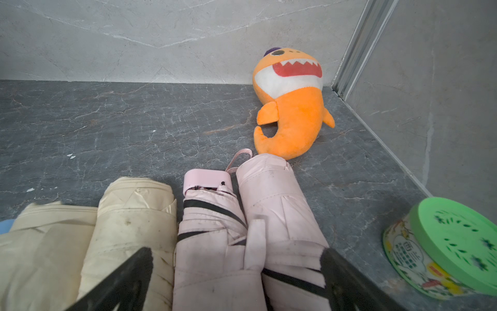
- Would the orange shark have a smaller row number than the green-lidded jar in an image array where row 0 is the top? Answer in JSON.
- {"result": "yes"}
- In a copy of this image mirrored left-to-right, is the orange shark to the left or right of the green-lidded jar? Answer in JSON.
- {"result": "right"}
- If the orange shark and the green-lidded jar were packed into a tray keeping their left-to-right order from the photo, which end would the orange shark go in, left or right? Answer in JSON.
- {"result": "left"}
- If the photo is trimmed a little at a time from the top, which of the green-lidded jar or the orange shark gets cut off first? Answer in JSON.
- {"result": "the orange shark"}
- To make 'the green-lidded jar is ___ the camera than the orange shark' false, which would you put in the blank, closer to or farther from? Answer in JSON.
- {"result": "farther from"}
